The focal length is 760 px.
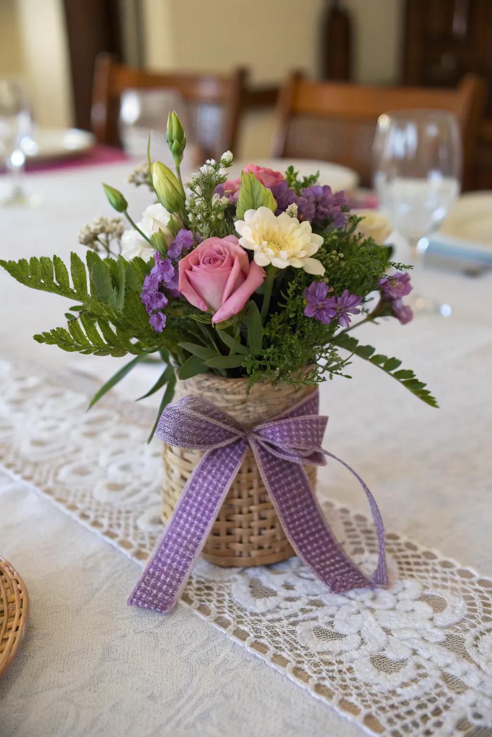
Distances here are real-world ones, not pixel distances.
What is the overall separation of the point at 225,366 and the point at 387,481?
0.82 feet

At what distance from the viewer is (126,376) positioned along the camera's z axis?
877 millimetres

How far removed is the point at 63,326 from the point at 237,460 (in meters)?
0.53

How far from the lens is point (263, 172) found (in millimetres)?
501

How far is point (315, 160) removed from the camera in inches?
67.9

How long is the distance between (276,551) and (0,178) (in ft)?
4.14

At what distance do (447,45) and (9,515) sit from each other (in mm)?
4033

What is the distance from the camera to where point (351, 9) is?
3861mm

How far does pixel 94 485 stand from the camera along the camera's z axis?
2.19 ft

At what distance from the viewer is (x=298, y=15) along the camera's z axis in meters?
3.59

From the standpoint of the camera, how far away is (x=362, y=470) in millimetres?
690

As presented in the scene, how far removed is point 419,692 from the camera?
44 centimetres

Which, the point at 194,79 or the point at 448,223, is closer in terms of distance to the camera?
the point at 448,223

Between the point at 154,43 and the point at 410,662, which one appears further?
the point at 154,43

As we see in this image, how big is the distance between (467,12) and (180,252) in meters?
3.98

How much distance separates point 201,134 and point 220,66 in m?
1.49

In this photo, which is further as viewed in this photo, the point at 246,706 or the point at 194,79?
the point at 194,79

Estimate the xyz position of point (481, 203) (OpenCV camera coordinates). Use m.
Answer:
(0.41, -0.28, 1.31)

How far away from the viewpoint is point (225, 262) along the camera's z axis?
1.44 feet

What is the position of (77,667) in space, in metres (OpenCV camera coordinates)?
(-0.10, 0.18, 0.46)

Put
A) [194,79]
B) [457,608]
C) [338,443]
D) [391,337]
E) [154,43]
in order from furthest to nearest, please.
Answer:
[154,43], [194,79], [391,337], [338,443], [457,608]

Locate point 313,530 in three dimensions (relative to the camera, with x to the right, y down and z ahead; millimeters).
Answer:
(48, 115, 541)

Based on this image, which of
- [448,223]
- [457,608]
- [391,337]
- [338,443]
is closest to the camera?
[457,608]
